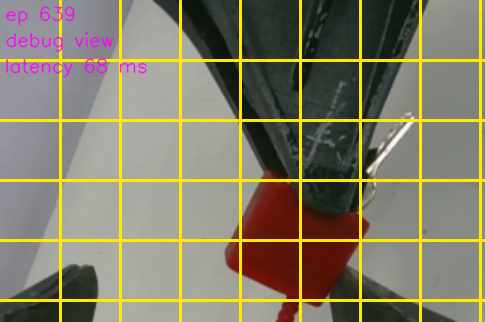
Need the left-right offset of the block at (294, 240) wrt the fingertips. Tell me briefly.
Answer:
Maybe 0.024 m to the right.
